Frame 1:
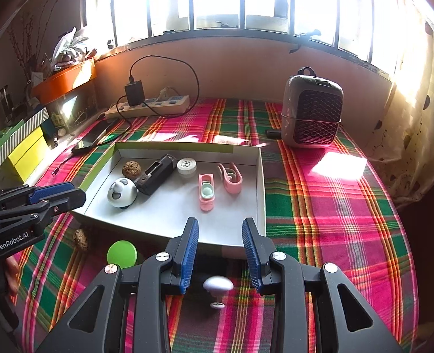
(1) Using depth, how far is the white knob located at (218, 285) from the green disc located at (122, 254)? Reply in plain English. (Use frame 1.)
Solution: Around 9.2 cm.
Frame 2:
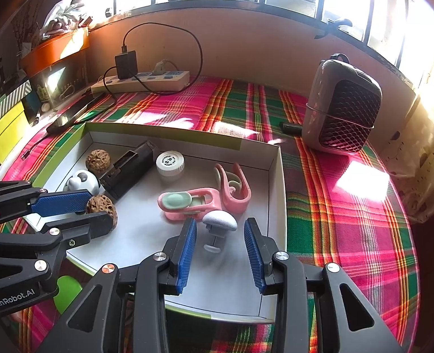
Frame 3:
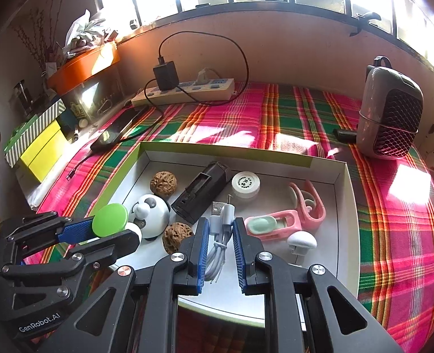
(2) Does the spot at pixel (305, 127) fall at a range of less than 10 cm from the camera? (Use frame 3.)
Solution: no
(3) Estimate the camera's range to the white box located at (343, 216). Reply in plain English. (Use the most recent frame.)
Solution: Close to 12.7 cm.
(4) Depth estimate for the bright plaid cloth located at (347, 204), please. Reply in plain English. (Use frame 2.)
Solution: Maybe 16.3 cm.
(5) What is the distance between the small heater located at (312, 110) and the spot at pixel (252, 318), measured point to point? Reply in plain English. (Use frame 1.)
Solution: They're about 29.2 cm apart.
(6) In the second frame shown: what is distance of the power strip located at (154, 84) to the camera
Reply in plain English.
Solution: I'd estimate 31.1 cm.
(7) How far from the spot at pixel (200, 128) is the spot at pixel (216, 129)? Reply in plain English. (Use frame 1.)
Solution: It comes to 3.2 cm.
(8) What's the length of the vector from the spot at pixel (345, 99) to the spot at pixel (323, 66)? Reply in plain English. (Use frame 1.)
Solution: Roughly 13.3 cm in a straight line.
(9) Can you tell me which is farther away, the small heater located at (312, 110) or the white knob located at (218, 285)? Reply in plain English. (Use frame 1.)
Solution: It would be the small heater.
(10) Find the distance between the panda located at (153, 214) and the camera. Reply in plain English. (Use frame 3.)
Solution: It's about 15.5 cm away.
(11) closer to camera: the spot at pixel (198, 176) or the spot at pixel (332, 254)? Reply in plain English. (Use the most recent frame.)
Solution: The closer one is the spot at pixel (332, 254).
